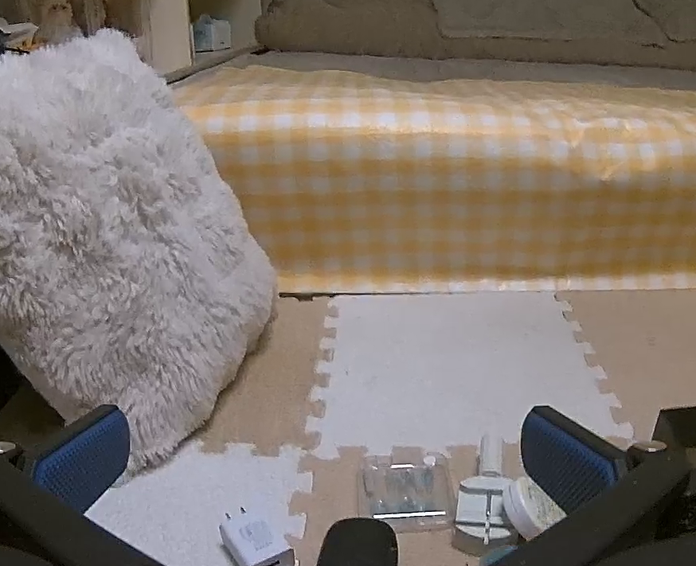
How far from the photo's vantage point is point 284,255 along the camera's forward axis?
75.1 cm

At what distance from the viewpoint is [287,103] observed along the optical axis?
0.675 m

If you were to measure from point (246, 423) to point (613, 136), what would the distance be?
51.8 cm

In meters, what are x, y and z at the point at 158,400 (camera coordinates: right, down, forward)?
(-0.159, 0.100, 0.476)

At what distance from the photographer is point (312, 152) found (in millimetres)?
661

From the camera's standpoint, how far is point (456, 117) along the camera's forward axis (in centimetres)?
65.1

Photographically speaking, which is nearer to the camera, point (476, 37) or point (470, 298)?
point (470, 298)

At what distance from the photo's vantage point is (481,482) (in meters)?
0.425

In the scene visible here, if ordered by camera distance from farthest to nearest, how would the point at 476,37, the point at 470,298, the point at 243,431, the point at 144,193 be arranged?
the point at 476,37
the point at 470,298
the point at 243,431
the point at 144,193

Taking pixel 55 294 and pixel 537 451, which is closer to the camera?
pixel 537 451

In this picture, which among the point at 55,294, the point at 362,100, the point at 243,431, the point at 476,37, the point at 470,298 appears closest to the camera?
the point at 55,294

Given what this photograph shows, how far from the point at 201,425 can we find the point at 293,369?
122 mm

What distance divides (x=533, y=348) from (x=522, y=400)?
0.097 metres

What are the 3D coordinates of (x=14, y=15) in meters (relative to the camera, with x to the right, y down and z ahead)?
(-0.445, -0.360, 0.649)

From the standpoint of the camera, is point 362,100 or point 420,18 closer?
point 362,100

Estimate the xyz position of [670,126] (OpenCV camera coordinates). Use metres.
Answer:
(0.401, -0.191, 0.641)

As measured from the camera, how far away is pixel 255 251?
0.643 m

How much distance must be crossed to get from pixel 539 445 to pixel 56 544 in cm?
10.7

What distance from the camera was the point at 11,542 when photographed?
0.243 feet

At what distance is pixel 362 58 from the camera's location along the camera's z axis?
5.313 ft

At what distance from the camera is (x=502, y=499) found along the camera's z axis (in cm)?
40.7

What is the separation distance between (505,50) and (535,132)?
1125 millimetres

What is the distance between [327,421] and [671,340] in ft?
1.328
